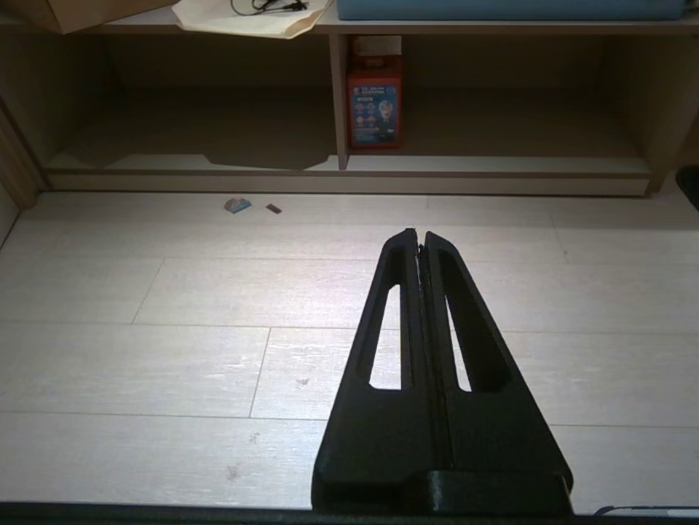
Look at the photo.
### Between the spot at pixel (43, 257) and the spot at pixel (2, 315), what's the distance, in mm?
roughly 170 mm

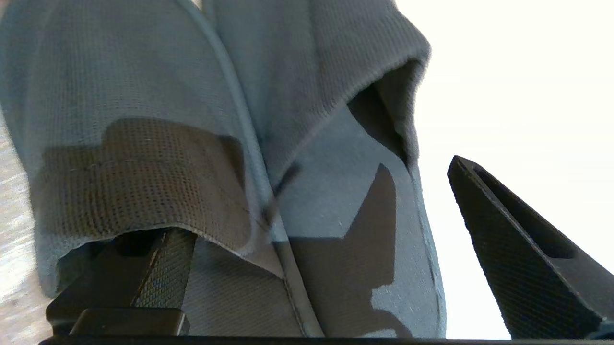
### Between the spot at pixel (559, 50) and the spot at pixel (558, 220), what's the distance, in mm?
roughly 104 mm

